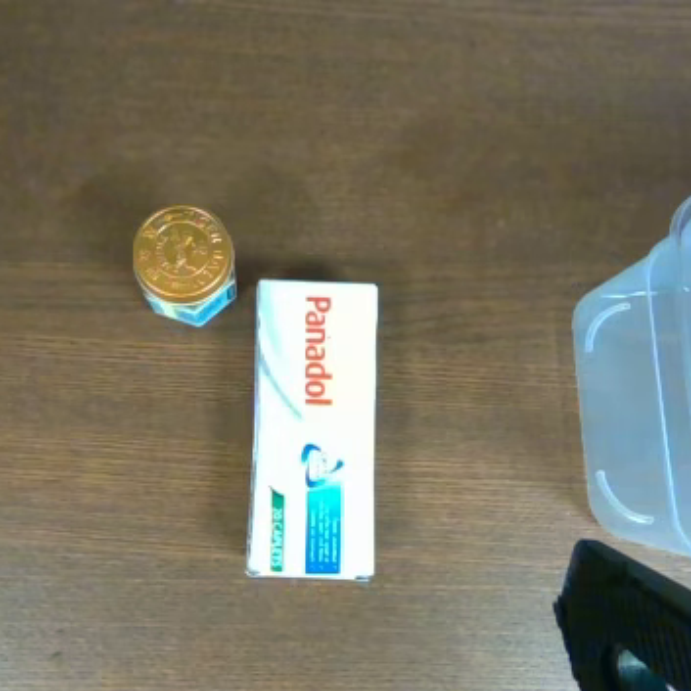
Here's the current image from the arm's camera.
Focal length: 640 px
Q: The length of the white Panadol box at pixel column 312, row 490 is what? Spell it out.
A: twelve centimetres
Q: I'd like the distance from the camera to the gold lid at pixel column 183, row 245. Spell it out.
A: twenty-five centimetres
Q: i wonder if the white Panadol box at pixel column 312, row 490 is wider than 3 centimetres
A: yes
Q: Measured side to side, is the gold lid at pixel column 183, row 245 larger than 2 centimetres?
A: yes
